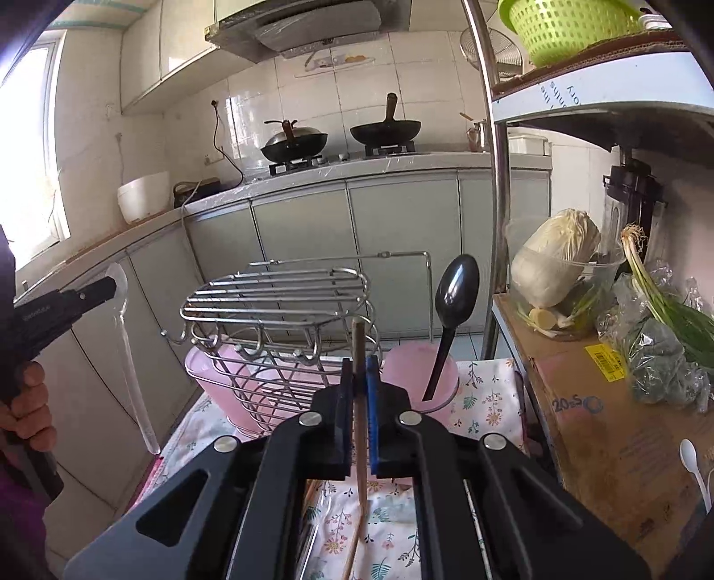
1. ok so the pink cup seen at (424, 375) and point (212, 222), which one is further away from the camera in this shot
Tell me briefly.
For the pink cup seen at (424, 375) versus point (212, 222), the deeper object is point (212, 222).
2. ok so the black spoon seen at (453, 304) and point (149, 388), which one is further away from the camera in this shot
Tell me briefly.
For the black spoon seen at (453, 304) versus point (149, 388), the deeper object is point (149, 388).
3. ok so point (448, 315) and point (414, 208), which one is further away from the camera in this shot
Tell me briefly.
For point (448, 315) versus point (414, 208), the deeper object is point (414, 208).
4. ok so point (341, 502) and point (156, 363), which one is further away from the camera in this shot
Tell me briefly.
For point (341, 502) versus point (156, 363), the deeper object is point (156, 363).
